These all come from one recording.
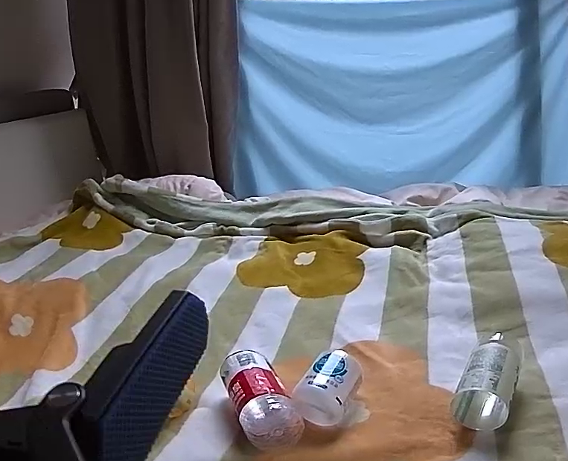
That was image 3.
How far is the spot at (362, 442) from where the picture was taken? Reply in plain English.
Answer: From the lens, the spot at (362, 442) is about 44.5 cm away.
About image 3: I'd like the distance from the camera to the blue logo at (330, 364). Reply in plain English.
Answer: The blue logo at (330, 364) sits 50.7 cm from the camera.
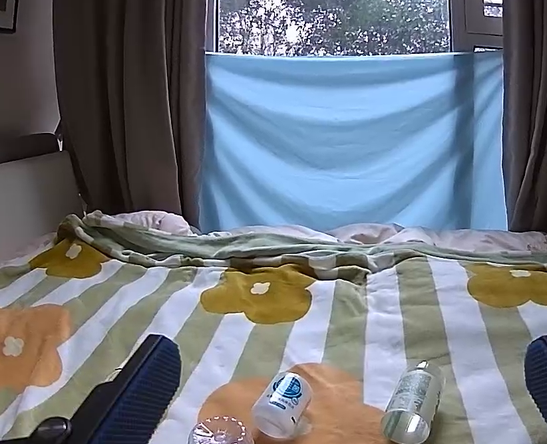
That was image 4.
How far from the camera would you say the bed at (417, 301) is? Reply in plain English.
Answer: The depth of the bed at (417, 301) is 74.2 cm.
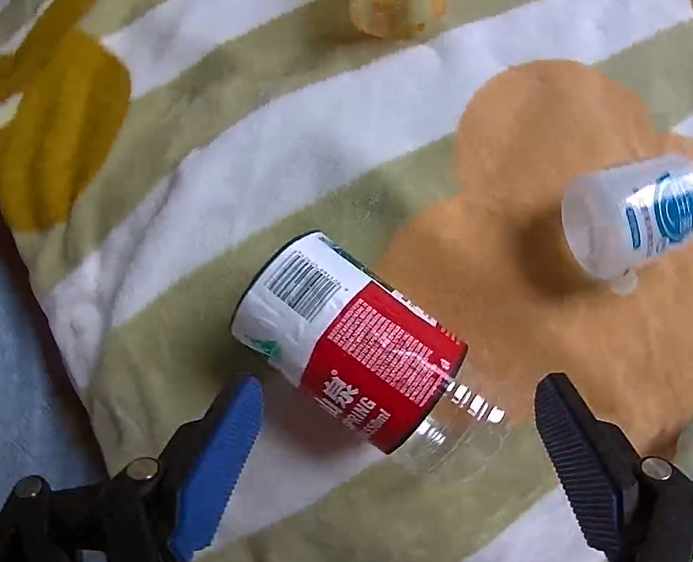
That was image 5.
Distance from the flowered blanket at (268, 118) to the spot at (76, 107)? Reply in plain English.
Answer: distance from the spot at (76, 107) to the flowered blanket at (268, 118) is roughly 13.5 cm
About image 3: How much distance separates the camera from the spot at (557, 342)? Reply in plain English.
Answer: Relative to the camera, the spot at (557, 342) sits at a depth of 51.7 cm.
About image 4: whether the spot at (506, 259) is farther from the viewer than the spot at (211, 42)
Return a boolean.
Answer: False
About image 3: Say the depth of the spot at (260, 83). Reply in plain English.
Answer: The spot at (260, 83) has a depth from the camera of 140.0 cm.
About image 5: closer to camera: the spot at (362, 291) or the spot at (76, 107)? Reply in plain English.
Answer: Weighing the spot at (362, 291) against the spot at (76, 107) for camera distance, the nearer is the spot at (362, 291).
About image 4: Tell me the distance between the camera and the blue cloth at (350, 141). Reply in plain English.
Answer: Relative to the camera, the blue cloth at (350, 141) sits at a depth of 135.2 cm.
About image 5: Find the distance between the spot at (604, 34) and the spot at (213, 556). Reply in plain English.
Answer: Going straight from the spot at (604, 34) to the spot at (213, 556) covers 42.2 cm.
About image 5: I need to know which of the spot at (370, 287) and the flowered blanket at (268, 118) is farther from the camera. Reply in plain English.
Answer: Seen from the camera, of the spot at (370, 287) and the flowered blanket at (268, 118) the further one is the flowered blanket at (268, 118).
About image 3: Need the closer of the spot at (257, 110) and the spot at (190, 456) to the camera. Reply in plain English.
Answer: Of the spot at (257, 110) and the spot at (190, 456), the camera is closer to the spot at (190, 456).
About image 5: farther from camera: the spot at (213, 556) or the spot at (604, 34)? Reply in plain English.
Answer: Out of the spot at (213, 556) and the spot at (604, 34), the one further from the camera is the spot at (604, 34).
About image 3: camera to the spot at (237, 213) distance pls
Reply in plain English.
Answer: The spot at (237, 213) sits 105.8 cm from the camera.
